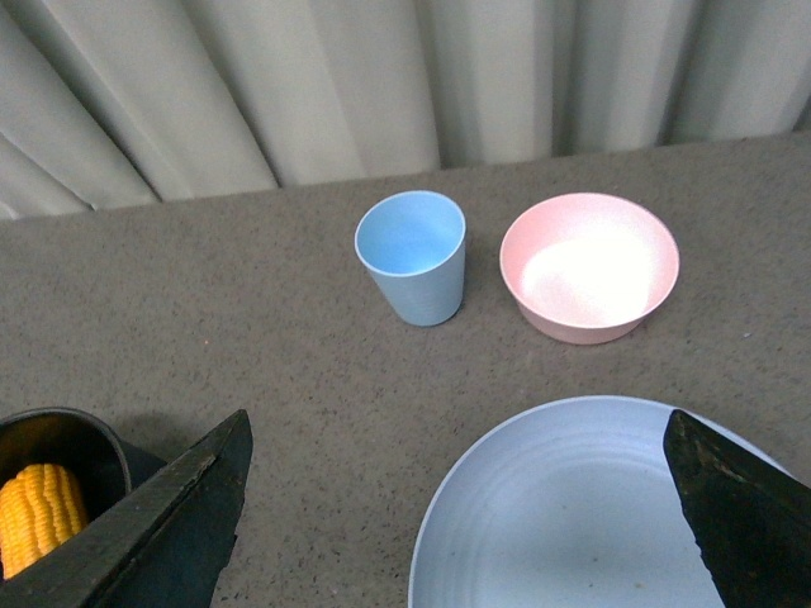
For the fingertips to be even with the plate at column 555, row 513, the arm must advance 12 cm.
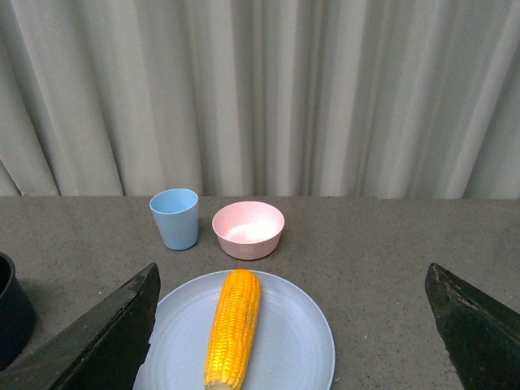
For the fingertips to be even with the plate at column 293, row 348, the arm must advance 16 cm.
